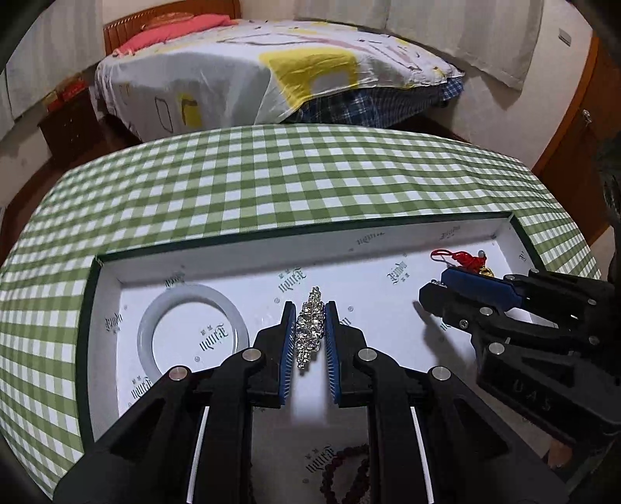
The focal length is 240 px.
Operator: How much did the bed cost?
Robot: I can't tell the bed's price from this photo.
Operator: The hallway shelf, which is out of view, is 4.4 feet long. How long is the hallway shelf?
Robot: The hallway shelf is 4.4 feet long.
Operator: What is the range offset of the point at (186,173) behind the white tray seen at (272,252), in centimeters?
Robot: about 9 cm
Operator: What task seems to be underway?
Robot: Picking up or placing jewelry
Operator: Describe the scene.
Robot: Black gripper jaws are around a sparkly, rhinestone-covered piece over a white tray with a dark rim. The tray also holds a pale ring and a dark red beaded item, and it sits on a green and white checked cloth. Behind it are a bed with a white and yellow cover, a dark nightstand and a brown door.
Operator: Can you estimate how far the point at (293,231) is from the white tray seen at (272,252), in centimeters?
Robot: about 2 cm
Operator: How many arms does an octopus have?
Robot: An octopus has eight arms.
